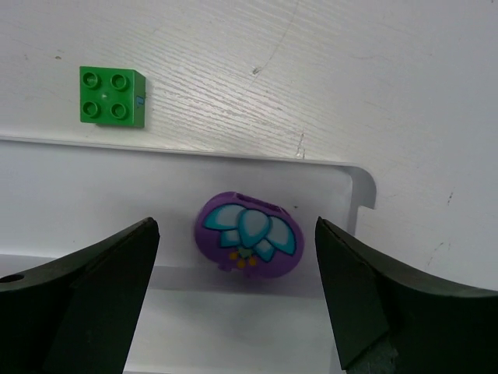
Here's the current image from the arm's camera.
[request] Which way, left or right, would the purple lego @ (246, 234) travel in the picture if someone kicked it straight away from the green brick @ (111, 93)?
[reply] right
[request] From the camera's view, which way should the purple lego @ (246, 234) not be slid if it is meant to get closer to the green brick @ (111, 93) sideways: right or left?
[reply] right
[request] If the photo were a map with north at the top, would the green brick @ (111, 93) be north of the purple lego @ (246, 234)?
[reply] yes
